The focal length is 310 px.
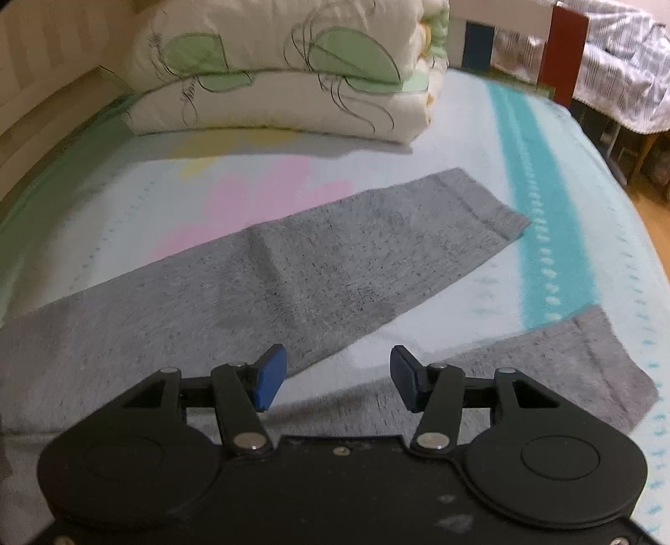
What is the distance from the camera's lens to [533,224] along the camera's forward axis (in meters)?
0.36

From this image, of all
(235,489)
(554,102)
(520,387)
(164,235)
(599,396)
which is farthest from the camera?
(554,102)

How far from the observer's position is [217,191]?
430 millimetres

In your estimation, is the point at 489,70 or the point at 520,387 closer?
the point at 520,387

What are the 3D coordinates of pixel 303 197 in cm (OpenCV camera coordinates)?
(-5.3, -11.0, 40.6)

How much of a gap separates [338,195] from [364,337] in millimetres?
207

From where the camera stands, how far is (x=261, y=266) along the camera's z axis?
0.33 metres

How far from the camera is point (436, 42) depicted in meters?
0.62

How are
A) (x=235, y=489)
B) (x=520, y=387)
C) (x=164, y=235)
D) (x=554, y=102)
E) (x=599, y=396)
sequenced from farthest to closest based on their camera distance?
(x=554, y=102) → (x=164, y=235) → (x=599, y=396) → (x=520, y=387) → (x=235, y=489)

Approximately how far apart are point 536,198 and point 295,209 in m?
0.35

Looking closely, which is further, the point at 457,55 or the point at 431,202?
the point at 457,55

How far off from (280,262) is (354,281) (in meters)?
0.08

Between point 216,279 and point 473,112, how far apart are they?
23.47 inches

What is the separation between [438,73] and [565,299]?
2.059 ft

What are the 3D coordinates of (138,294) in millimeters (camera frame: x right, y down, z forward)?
(-241, 16, 316)

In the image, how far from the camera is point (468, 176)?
1.377 ft

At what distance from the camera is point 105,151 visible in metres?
0.60

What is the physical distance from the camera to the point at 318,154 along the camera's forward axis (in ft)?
1.52

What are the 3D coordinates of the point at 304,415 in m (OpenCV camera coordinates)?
(-0.031, 0.104, 0.231)

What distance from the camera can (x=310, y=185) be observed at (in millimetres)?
422

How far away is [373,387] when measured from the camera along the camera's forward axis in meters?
0.25

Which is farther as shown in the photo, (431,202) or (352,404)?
(431,202)

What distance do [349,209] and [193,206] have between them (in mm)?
228
